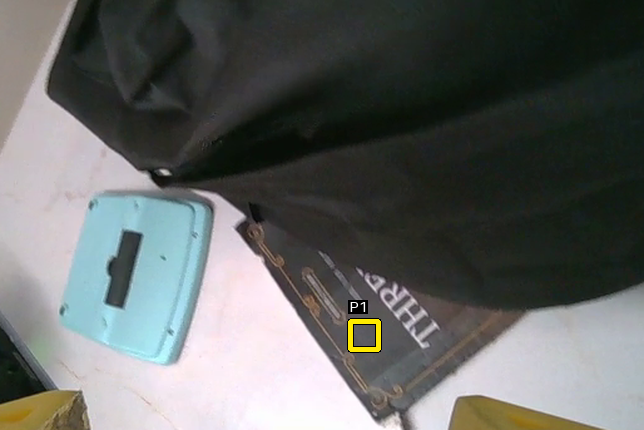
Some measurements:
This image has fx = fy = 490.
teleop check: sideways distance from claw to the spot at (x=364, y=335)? 5.2cm right.
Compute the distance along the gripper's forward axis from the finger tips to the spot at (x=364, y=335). 14.1cm.
